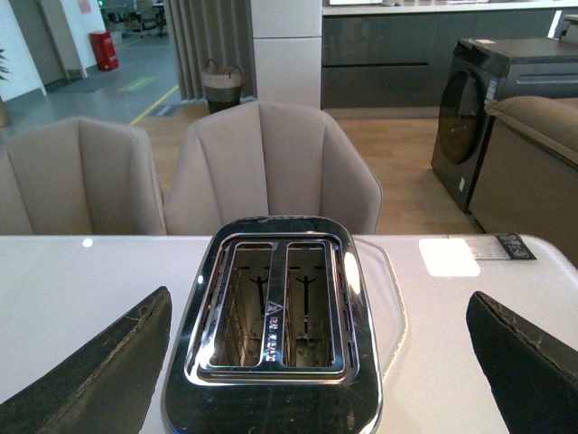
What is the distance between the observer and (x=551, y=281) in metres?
0.589

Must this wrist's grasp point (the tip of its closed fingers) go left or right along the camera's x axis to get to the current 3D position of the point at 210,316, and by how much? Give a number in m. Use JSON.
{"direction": "left", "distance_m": 0.072}

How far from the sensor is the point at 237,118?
2.755 ft

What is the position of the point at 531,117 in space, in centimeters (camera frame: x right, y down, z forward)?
(98.9, -42.0, 145.1)

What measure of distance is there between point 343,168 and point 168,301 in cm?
78.6

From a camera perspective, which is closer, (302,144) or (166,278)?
(166,278)

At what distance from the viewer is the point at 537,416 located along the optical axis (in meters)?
0.076

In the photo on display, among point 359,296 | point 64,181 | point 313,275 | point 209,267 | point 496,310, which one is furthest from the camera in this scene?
point 64,181

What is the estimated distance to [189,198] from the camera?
77.8cm

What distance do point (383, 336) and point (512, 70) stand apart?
178.7cm

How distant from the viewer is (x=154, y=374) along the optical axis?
9.0 cm

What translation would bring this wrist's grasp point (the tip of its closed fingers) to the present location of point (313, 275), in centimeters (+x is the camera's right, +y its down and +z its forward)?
(1.9, 3.6, 28.8)

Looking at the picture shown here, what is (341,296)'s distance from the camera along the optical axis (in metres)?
0.310

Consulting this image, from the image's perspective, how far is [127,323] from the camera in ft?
0.268

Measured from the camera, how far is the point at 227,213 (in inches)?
34.01

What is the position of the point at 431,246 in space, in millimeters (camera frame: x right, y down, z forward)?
(264, 47, 665)

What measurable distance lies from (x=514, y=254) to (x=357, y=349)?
0.523 m

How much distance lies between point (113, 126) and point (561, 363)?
0.893m

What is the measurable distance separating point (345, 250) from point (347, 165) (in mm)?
524

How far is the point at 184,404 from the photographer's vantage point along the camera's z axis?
228 mm

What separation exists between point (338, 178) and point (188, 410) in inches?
27.67

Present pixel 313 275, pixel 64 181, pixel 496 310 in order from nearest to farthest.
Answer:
pixel 496 310 → pixel 313 275 → pixel 64 181

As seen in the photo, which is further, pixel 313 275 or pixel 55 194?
pixel 55 194

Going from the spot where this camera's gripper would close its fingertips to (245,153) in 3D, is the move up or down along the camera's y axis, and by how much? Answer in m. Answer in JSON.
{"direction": "up", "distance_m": 0.184}

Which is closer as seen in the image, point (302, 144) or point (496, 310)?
point (496, 310)

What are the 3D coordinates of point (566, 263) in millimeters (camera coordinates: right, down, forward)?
(486, 74, 622)

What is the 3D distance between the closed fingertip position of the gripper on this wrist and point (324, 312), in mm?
229
